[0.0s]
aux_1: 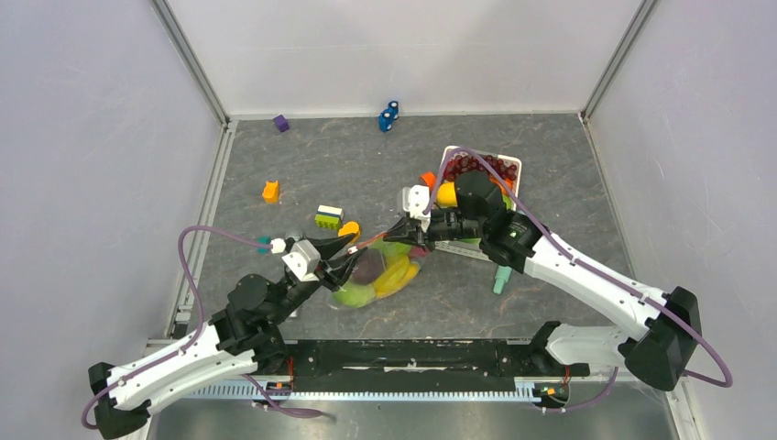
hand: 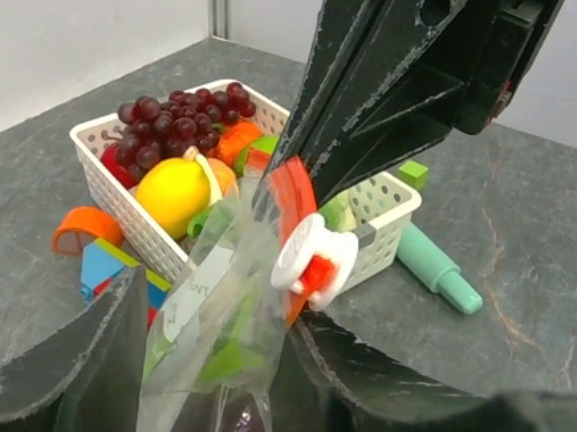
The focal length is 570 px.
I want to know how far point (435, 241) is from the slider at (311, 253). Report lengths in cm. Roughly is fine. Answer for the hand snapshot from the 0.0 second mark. 48 centimeters.
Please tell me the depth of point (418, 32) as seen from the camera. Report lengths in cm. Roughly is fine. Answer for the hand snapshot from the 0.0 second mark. 16 centimeters.
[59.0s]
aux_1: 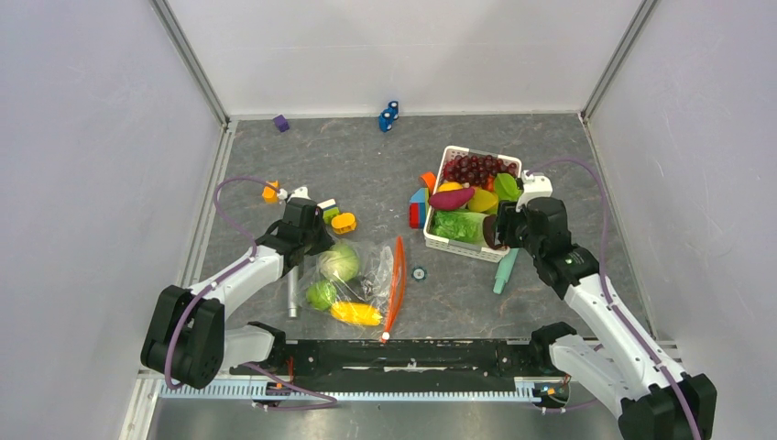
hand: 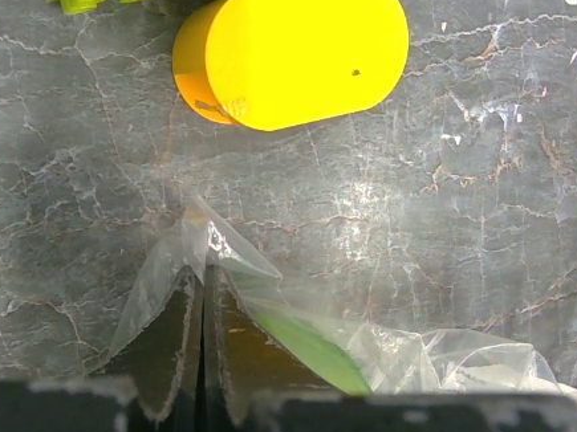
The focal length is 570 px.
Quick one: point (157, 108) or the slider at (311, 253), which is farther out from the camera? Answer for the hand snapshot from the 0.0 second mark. Point (157, 108).
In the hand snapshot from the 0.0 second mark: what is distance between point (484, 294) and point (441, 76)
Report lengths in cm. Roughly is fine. 38 centimeters.
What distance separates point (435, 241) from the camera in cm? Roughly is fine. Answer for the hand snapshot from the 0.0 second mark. 59 centimeters.
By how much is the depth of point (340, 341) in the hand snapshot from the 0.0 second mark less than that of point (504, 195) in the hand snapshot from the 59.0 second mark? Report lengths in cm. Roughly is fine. 15 centimeters.
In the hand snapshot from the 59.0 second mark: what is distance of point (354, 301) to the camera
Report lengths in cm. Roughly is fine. 22 centimeters.
